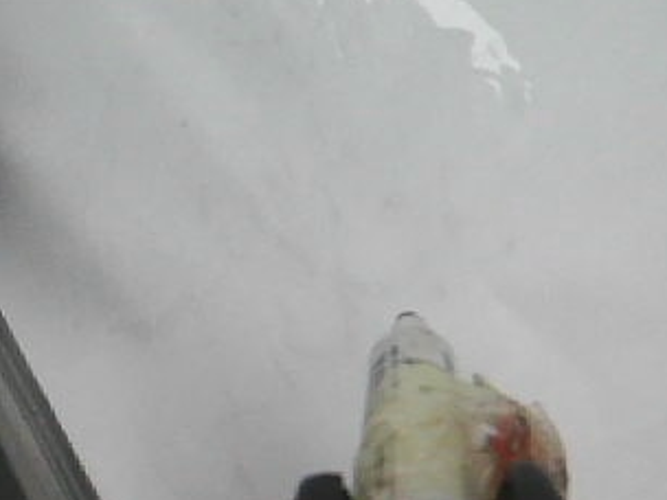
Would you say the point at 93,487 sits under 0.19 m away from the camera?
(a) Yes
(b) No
(b)
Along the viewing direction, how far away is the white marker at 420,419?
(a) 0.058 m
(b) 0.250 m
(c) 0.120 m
(c)
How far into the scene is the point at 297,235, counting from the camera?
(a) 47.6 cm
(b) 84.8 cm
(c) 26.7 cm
(c)
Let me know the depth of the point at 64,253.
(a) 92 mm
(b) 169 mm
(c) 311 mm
(c)
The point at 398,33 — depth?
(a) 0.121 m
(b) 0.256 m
(b)
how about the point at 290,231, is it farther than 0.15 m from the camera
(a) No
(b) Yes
(b)
